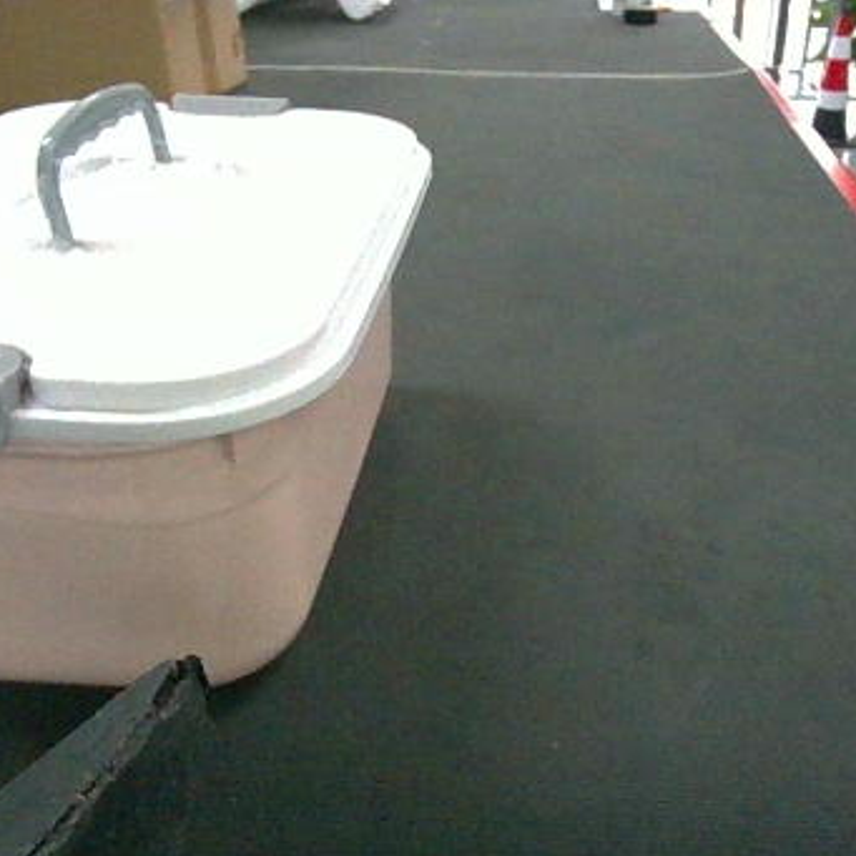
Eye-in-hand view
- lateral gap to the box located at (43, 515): 6.6 inches to the left.
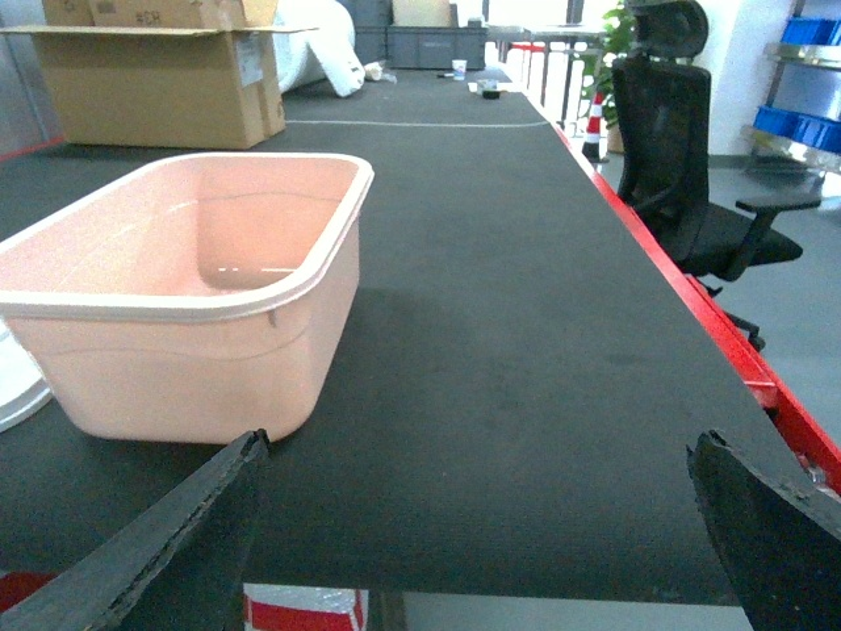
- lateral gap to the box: 6.2 inches to the left.
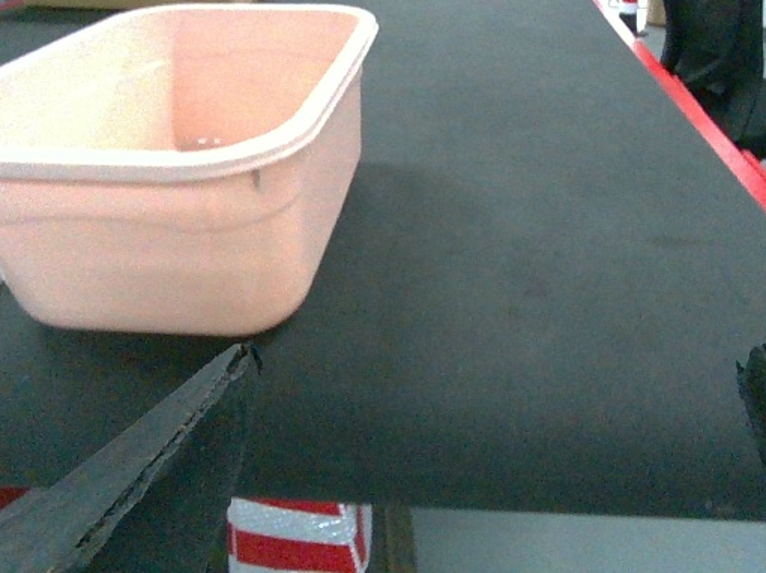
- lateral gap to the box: 6.3 inches to the left.
